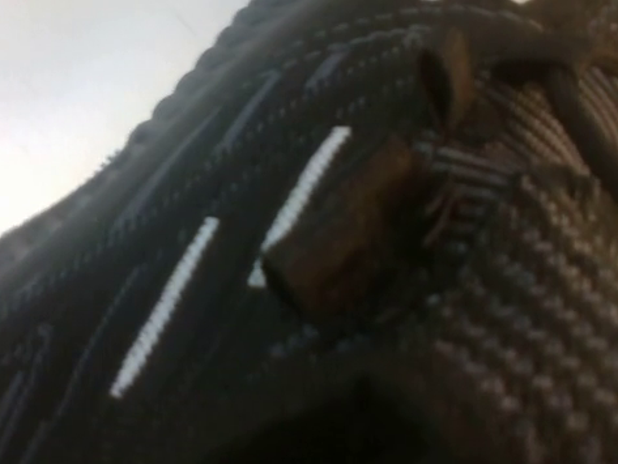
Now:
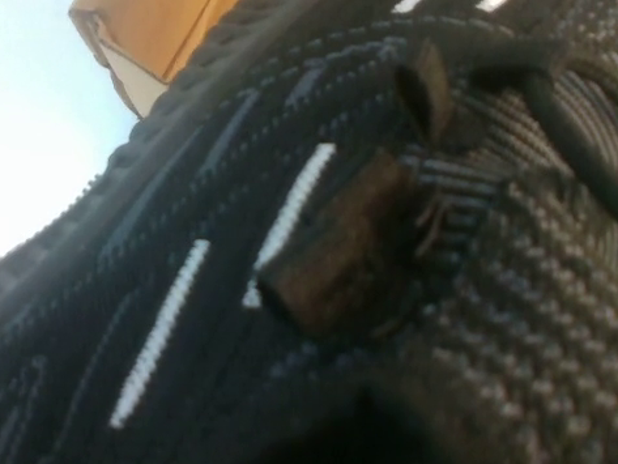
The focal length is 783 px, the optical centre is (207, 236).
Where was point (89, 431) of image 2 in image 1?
moved
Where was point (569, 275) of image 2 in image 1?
moved
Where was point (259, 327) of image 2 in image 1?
moved
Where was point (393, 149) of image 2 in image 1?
moved
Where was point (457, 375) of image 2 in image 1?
on the gripper
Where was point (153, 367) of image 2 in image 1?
moved
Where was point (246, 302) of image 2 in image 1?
moved
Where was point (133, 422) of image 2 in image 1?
moved
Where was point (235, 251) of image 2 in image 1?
moved
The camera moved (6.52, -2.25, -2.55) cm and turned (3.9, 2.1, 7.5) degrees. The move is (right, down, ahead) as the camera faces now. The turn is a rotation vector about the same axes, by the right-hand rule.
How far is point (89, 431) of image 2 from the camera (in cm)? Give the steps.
Match in image 1: it moved, so can't triangulate
Depth ≈ 10.0 cm
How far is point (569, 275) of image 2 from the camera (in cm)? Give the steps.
Match in image 1: it moved, so can't triangulate
Depth ≈ 8.2 cm
